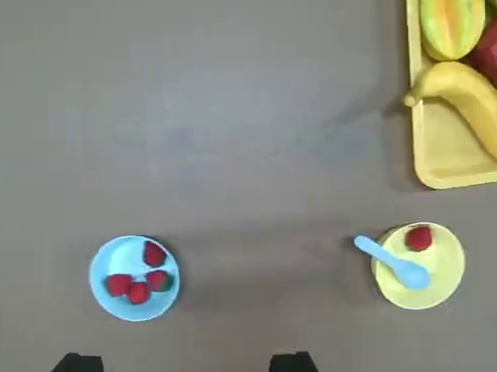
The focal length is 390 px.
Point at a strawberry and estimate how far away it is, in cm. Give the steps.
Location: (419, 238)
Endpoints: (419, 225), (419, 251)
Size in the image = 251 - 225 = 26 px
Real size ~ 3.6 cm
Distance = focal length * real size / size in the image = 390 * 3.6 / 26 = 54.0 cm
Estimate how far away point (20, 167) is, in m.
0.543
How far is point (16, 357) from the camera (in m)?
0.595
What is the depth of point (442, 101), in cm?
51.8
